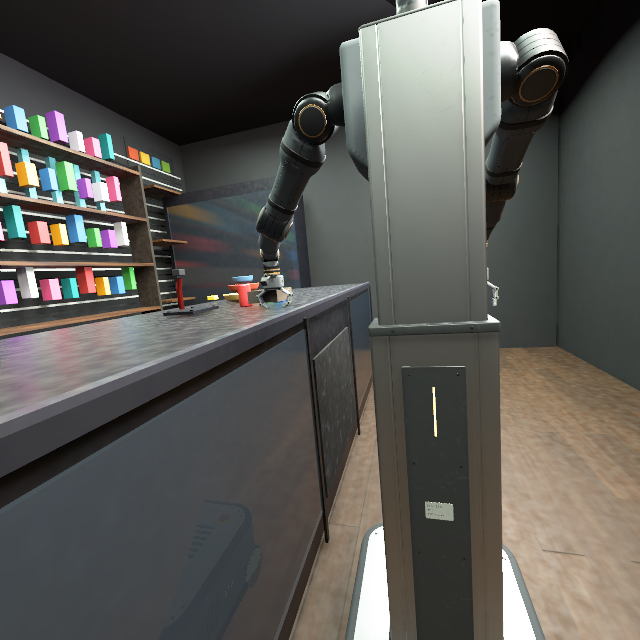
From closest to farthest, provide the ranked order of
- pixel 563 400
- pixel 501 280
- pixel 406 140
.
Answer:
pixel 406 140, pixel 563 400, pixel 501 280

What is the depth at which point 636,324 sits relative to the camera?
92.23 inches

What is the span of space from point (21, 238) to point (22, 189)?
570 mm

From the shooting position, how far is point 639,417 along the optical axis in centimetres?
198.4

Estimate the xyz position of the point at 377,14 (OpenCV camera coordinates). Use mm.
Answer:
(438, -2325, 2473)

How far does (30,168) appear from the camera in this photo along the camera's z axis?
94.00 inches

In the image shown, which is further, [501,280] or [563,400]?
[501,280]

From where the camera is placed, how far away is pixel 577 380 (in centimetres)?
263.8

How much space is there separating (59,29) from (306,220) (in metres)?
2.622

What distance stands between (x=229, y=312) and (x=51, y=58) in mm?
3044

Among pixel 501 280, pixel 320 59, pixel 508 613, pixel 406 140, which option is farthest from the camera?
pixel 501 280

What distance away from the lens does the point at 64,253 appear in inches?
113.00

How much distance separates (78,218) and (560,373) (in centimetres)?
431.6

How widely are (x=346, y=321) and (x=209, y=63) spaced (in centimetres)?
266.5

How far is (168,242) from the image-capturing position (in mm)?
3591

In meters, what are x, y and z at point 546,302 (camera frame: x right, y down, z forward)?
(2.505, -0.194, 3.594)

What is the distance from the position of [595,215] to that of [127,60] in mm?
4171

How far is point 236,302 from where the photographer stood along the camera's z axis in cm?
184.8

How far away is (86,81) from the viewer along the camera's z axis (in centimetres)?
293.8

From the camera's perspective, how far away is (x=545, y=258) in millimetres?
3530

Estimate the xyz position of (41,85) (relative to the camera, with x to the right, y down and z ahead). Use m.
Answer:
(-2.384, -2.007, 2.782)

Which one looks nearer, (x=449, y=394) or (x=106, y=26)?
(x=449, y=394)

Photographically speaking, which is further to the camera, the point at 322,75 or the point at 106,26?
the point at 322,75
